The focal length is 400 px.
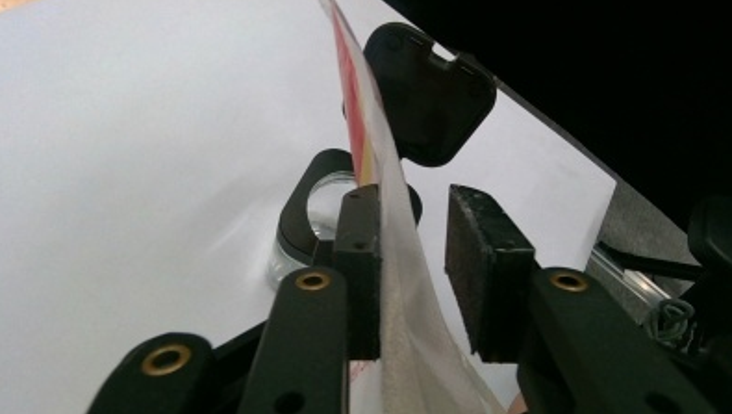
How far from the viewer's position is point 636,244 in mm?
1336

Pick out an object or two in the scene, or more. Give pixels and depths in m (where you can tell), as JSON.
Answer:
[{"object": "jar", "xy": [301, 221], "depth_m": 0.217}, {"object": "food pouch", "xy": [390, 260]}]

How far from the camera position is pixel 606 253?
1295 mm

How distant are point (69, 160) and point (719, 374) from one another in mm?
339

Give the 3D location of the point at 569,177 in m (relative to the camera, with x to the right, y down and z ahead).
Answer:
(0.215, -0.031, 0.418)

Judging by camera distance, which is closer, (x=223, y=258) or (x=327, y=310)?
(x=327, y=310)

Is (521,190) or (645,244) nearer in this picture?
(521,190)

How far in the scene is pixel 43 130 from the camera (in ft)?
0.920

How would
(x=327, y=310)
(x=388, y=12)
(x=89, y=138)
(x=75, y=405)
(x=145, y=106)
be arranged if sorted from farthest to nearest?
1. (x=388, y=12)
2. (x=145, y=106)
3. (x=89, y=138)
4. (x=75, y=405)
5. (x=327, y=310)

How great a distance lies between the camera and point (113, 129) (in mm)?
297

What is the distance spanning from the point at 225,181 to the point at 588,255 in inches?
13.15

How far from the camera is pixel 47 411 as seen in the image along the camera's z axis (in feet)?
0.694

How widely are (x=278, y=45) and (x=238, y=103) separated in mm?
83

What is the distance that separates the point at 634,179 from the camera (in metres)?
1.168

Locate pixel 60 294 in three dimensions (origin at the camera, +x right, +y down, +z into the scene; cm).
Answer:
(-18.0, 5.1, 23.8)

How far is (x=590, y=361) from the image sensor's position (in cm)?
5.4

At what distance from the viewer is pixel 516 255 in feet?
0.253

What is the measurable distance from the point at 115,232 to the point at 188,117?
0.106 m
